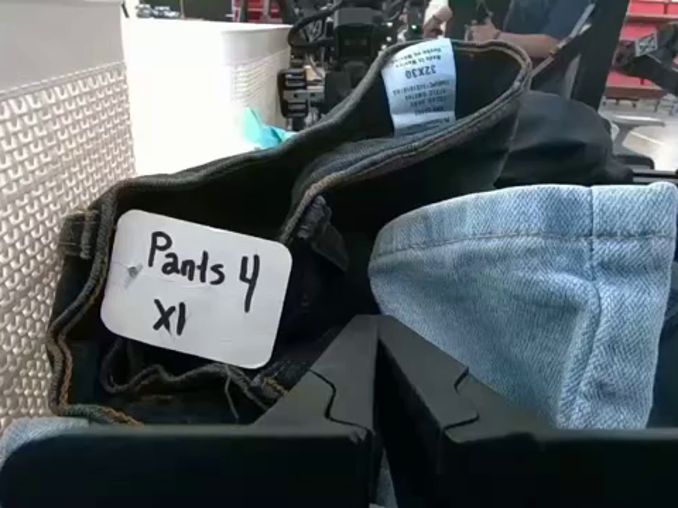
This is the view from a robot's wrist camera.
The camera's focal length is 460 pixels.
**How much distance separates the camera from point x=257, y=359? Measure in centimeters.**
The depth is 12.9 cm.

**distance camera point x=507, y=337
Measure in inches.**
I'd say 4.6 in.

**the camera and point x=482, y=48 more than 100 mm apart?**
Yep

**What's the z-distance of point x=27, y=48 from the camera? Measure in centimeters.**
12.8 cm from the camera.

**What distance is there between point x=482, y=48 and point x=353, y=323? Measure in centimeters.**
It comes to 16.0 cm.

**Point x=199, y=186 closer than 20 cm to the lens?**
Yep

